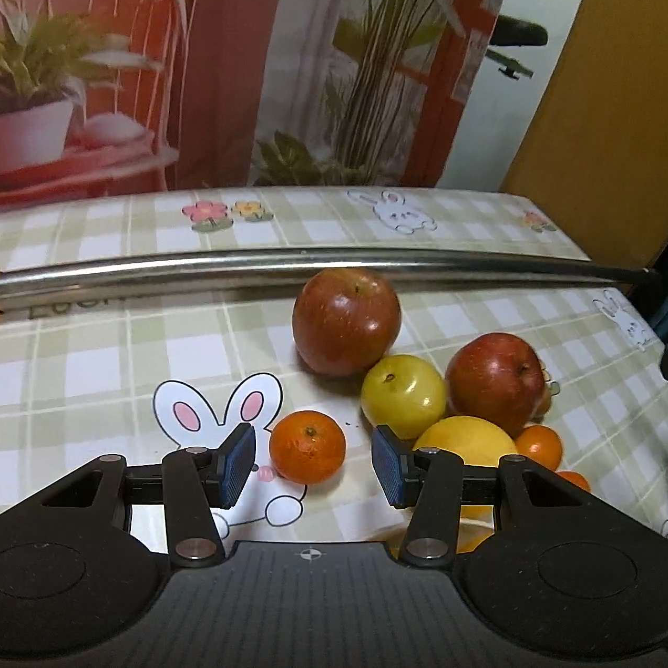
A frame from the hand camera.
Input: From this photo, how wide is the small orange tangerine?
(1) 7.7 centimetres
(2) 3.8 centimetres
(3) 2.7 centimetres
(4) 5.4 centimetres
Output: (2) 3.8 centimetres
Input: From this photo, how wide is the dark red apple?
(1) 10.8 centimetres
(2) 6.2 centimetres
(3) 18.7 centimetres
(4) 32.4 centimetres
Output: (2) 6.2 centimetres
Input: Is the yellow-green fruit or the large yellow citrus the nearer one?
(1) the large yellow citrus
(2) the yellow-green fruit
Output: (1) the large yellow citrus
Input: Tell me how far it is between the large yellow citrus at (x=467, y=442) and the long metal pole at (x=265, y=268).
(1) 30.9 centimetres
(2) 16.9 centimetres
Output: (2) 16.9 centimetres
